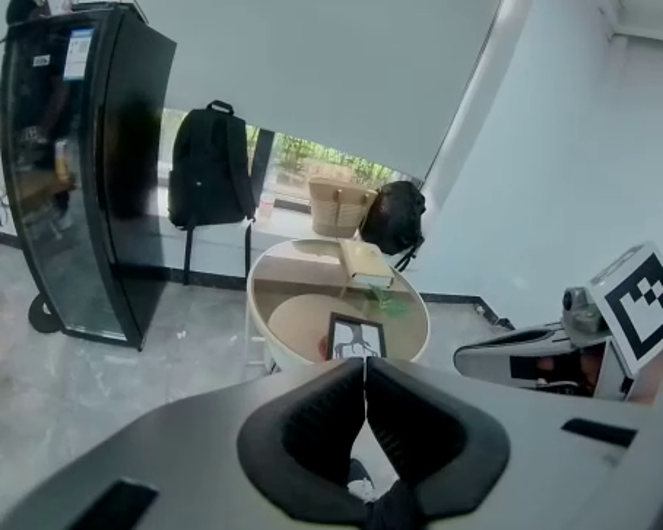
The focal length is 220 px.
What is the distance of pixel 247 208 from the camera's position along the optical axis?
0.99 m

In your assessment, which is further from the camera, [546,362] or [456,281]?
[456,281]

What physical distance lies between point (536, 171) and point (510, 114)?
52.7 cm

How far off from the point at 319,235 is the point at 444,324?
1.15 metres

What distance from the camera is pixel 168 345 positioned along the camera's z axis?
865 millimetres

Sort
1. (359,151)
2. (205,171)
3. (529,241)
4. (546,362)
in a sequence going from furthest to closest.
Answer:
(529,241)
(359,151)
(205,171)
(546,362)

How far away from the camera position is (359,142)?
107.3 centimetres

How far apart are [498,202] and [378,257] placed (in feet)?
3.33

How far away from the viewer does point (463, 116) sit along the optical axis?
3.252ft

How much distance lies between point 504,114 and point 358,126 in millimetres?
834

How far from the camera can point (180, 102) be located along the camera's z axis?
2.634ft

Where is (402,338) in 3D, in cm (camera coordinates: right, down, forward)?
(21.5, 23.1, 65.0)

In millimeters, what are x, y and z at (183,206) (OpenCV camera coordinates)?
(-616, -230, 830)

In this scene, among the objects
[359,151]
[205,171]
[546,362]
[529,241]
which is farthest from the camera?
[529,241]

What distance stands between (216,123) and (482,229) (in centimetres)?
166.1

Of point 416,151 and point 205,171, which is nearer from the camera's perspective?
point 205,171

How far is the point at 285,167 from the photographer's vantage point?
1.22 meters

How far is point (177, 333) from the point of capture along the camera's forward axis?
36.34 inches

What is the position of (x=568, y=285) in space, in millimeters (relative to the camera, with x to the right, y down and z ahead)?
(1801, 194, 1137)

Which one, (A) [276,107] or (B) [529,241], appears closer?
(A) [276,107]

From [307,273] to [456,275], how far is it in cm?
127.8

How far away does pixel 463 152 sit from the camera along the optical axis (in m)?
1.00

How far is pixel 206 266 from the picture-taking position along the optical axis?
1.11 metres
